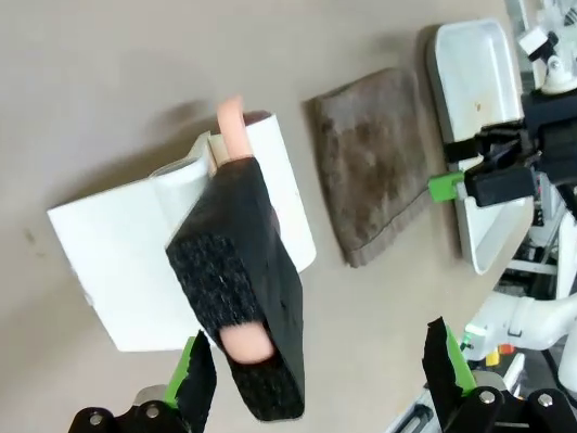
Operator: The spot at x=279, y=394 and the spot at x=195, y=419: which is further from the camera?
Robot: The spot at x=279, y=394.
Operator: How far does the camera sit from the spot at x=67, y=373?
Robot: 21.4 cm.
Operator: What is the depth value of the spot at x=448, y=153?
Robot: 42.3 cm.
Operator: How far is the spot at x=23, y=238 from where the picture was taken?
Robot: 19.4 cm.
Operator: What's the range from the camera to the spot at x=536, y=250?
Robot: 188.5 cm.
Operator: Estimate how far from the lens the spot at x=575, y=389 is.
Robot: 57.3 cm.
